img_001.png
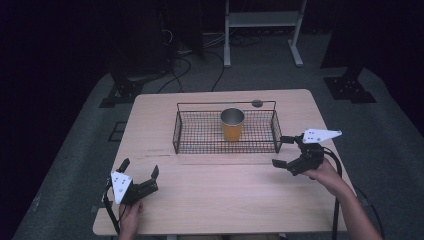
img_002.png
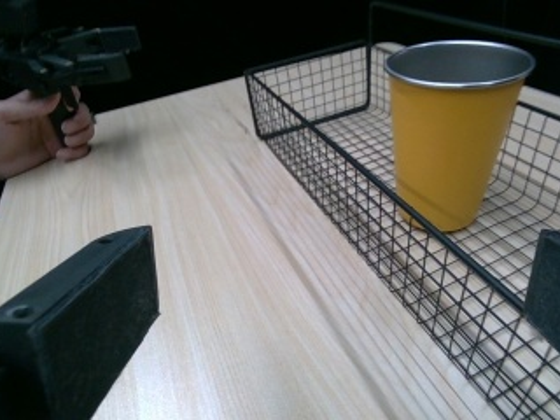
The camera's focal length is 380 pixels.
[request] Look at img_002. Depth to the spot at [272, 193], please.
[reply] 34.4 centimeters.
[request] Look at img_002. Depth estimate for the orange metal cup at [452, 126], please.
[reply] 20.9 centimeters.
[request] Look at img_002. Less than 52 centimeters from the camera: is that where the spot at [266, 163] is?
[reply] Yep.
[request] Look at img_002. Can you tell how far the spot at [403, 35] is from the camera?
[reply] 141.3 centimeters.
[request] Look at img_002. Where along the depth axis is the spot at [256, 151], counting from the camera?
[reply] 41.0 centimeters.
